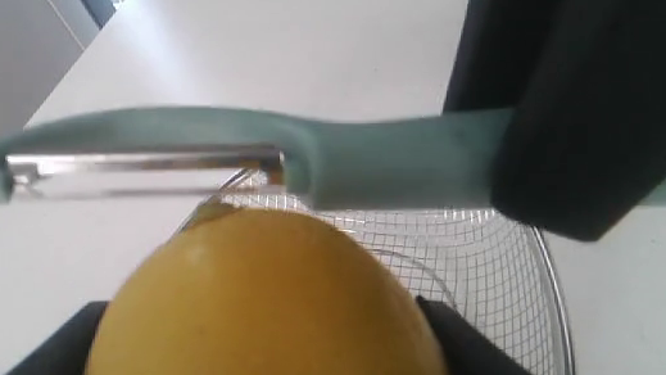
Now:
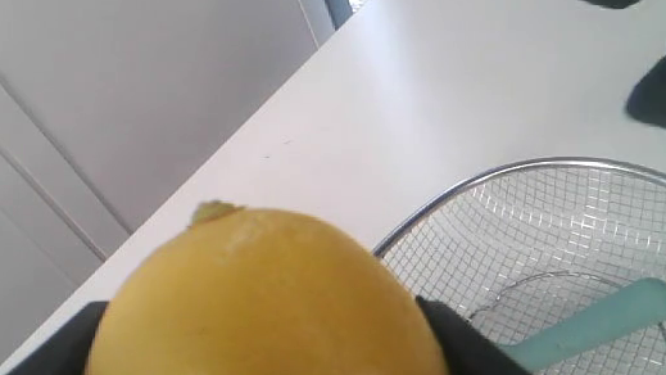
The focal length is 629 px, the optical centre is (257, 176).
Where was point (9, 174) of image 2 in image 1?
out of view
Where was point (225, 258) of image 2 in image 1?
moved
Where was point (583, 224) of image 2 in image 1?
hidden
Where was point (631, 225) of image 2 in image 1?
hidden
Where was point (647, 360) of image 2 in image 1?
hidden
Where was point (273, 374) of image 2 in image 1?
moved
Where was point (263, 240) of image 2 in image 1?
moved
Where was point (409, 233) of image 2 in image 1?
hidden
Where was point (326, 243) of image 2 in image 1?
moved
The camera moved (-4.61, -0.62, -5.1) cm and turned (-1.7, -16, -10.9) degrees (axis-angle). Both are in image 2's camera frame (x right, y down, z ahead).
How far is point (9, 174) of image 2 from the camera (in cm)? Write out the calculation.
Match in image 1: out of view, so can't triangulate
Estimated depth ~ 94.8 cm
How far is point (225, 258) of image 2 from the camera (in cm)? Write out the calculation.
Match in image 1: it moved, so can't triangulate
Estimated depth ~ 9.1 cm
